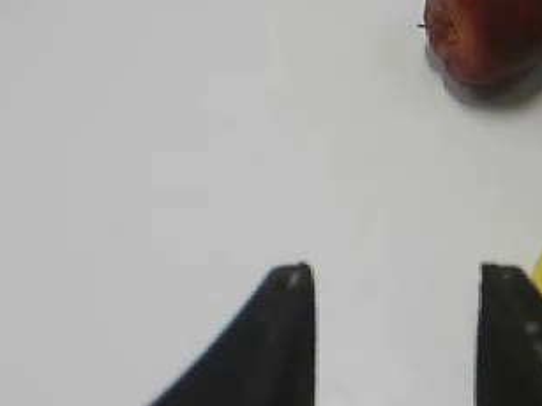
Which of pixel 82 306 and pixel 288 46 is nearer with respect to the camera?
pixel 82 306

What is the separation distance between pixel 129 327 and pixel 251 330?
30.5cm

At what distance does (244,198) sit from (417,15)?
15.9 cm

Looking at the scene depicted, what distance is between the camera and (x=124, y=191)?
0.441 metres

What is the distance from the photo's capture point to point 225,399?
0.284 feet

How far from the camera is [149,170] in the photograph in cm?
44.8

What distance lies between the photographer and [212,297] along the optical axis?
1.312 ft

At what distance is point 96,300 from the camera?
407 mm

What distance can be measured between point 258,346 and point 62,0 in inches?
18.58

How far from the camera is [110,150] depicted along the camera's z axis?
457 mm

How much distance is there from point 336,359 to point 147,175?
13.8 cm

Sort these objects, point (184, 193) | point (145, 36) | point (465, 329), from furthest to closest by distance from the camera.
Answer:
point (145, 36) → point (184, 193) → point (465, 329)

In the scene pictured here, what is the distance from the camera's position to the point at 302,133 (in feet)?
1.482

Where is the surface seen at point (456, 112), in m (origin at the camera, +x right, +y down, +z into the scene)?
(0.098, -0.047, 0.450)

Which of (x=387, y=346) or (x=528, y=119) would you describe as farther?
(x=528, y=119)

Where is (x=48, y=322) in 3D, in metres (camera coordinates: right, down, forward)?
(-0.095, 0.050, 0.404)

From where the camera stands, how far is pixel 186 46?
498 mm

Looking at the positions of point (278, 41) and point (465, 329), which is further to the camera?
point (278, 41)

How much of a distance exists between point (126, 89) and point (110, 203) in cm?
7.6

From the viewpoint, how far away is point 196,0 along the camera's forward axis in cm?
52.0

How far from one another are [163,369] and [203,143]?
0.122 metres

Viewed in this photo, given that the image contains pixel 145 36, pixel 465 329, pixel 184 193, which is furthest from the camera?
pixel 145 36

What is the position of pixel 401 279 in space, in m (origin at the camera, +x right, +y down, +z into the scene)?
(0.059, 0.035, 0.394)
